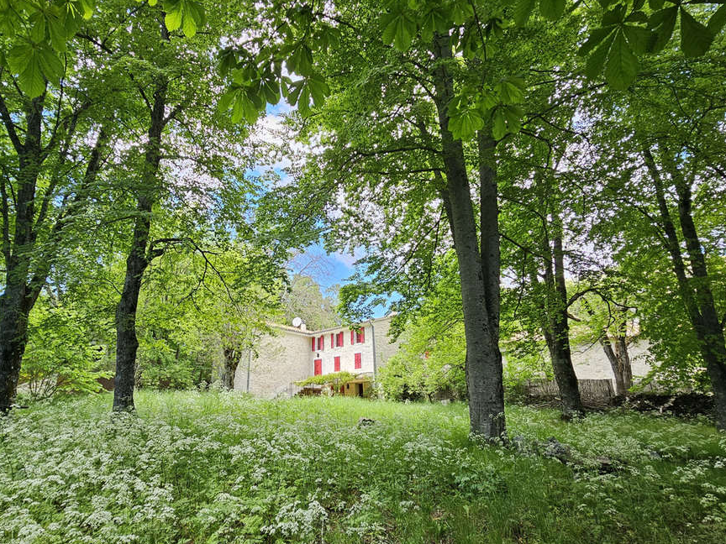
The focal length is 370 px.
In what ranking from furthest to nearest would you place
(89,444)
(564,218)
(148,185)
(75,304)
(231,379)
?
(231,379) → (564,218) → (75,304) → (148,185) → (89,444)

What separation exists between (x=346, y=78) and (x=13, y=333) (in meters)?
9.70

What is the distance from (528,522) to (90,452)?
5379 mm

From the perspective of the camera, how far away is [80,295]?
7.92 meters

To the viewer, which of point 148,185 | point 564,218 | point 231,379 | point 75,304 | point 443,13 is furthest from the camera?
point 231,379

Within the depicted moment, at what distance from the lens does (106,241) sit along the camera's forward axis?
24.5ft

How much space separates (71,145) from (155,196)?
4.71 metres

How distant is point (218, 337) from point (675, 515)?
18.8 meters

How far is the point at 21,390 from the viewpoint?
1236cm

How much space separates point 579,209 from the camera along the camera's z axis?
30.3ft

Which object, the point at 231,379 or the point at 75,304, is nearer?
the point at 75,304

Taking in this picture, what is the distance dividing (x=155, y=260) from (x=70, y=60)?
6.93 metres

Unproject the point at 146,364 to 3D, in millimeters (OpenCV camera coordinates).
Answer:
(-12805, 5453, 19905)

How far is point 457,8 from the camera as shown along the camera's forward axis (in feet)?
7.84

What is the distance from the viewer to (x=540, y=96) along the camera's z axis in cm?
730

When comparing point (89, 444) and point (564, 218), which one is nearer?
point (89, 444)

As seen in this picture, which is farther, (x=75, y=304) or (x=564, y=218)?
(x=564, y=218)

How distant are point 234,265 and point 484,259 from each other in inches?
301

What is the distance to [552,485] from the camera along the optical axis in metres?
5.12

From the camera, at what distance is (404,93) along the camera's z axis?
22.7 ft

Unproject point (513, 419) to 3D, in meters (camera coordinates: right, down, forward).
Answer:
(3.87, 3.95, 10.63)

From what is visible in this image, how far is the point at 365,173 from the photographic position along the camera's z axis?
340 inches

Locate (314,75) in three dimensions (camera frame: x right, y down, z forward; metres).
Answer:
(-0.32, -1.19, 2.22)
